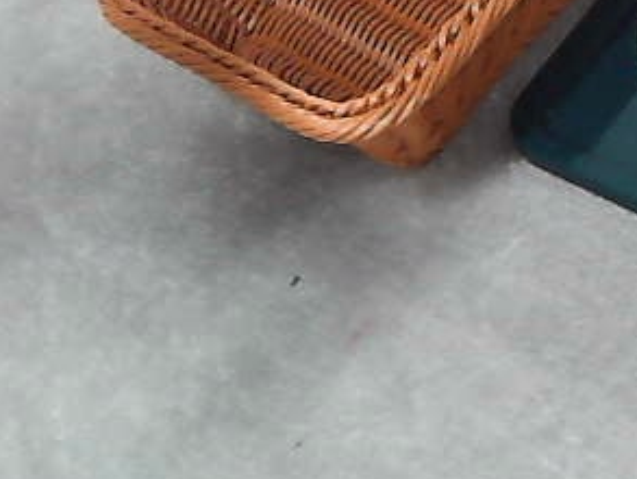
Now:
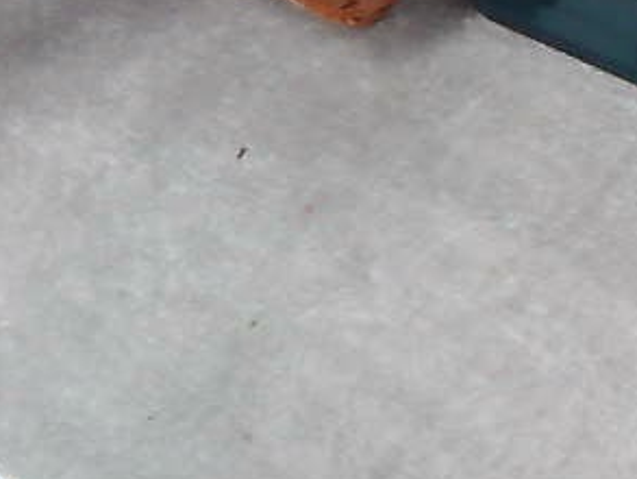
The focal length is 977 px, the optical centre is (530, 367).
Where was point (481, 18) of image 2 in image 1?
[525, 163]
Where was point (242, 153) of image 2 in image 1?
[295, 281]
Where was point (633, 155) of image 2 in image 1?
out of view
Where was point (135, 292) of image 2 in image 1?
[187, 411]
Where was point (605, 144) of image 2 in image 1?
out of view
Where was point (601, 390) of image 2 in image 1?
out of view
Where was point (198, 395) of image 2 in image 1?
out of view
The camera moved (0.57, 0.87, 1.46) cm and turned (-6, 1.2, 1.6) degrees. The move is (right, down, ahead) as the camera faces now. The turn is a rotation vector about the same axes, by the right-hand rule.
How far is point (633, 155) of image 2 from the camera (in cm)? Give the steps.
In image 1: out of view, so can't triangulate
Estimated depth ≈ 35.1 cm
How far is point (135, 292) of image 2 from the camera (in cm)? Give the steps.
In image 1: (187, 411)
Lens distortion: small
With the camera's turn undone = (187, 411) rotated by (6, -1.2, -1.6) degrees = (164, 318)
Disparity in x = 164 - 135 = 29 px
Pixels from centre = 164 - 530 = -366 px
Depth = (focal length × move right - pixels from centre × move ahead) / disparity = (977 × 0.57 - (-366) × 1.46) / 29 = (556.89 - (-534.36)) / 29 = 1091.25 / 29 = 37.6 cm
